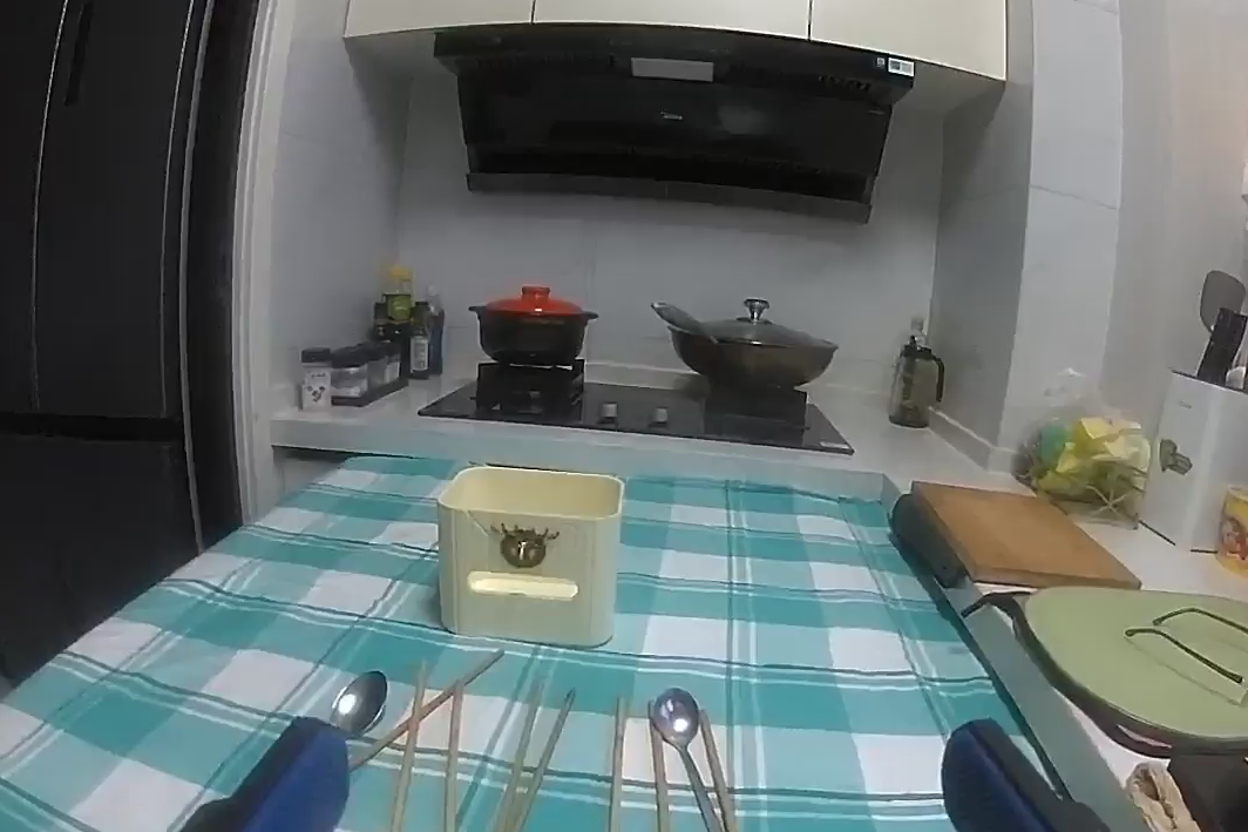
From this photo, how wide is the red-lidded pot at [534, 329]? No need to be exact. 202 millimetres.
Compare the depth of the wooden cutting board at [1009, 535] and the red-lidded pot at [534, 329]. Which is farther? The red-lidded pot.
